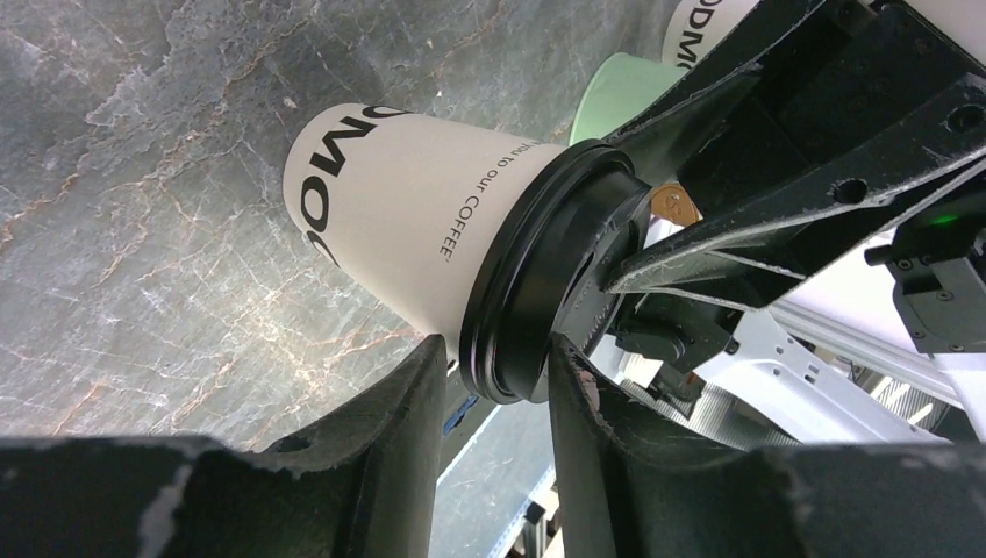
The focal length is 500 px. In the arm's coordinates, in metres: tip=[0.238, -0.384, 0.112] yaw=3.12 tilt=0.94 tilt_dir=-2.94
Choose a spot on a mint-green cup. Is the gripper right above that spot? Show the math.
Mint-green cup: pixel (631, 80)
Where the gripper would land: (348, 262)
Offset right in the image ≈ 0.264 m
Offset up in the image ≈ -0.010 m (measured in the arm's xy plane; from this camera angle, the point appears above the landing spot)
Image right, in the arm's axes = (cos(yaw), sin(yaw)) = (cos(3.12), sin(3.12)) = (-1.000, 0.022)
Image up, in the arm's axes = (-sin(yaw), cos(yaw)) = (-0.022, -1.000)
Move = offset right × image right + offset up × image up = 0.264 × (-1.000, 0.022) + (-0.010) × (-0.022, -1.000) = (-0.264, 0.016) m
Target = tip + move = (0.238, -0.384) + (-0.264, 0.016) = (-0.026, -0.368) m
Length of the move = √((-0.264)² + 0.016²) = 0.264 m
Lined up (within 0.02 m)? 0.264 ≥ 0.02, so no
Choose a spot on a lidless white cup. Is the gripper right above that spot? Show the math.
Lidless white cup: pixel (693, 40)
Where the gripper would land: (348, 262)
Offset right in the image ≈ 0.380 m
Offset up in the image ≈ -0.007 m (measured in the arm's xy plane; from this camera angle, the point appears above the landing spot)
Image right, in the arm's axes = (cos(yaw), sin(yaw)) = (cos(3.12), sin(3.12)) = (-1.000, 0.022)
Image up, in the arm's axes = (-sin(yaw), cos(yaw)) = (-0.022, -1.000)
Move = offset right × image right + offset up × image up = 0.380 × (-1.000, 0.022) + (-0.007) × (-0.022, -1.000) = (-0.380, 0.015) m
Target = tip + move = (0.238, -0.384) + (-0.380, 0.015) = (-0.142, -0.369) m
Length of the move = √((-0.380)² + 0.015²) = 0.380 m
Lined up (within 0.02 m)? 0.380 ≥ 0.02, so no
